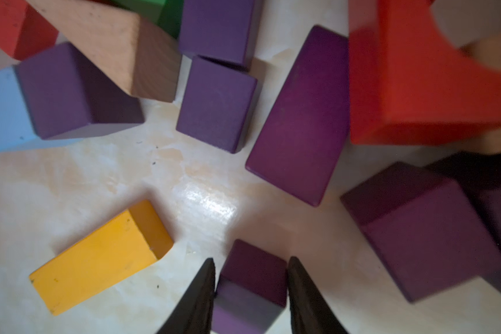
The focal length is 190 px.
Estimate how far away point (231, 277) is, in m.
0.09
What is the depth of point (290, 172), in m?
0.07
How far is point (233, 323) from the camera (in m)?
0.09
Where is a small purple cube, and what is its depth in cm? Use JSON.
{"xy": [251, 288], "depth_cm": 8.3}
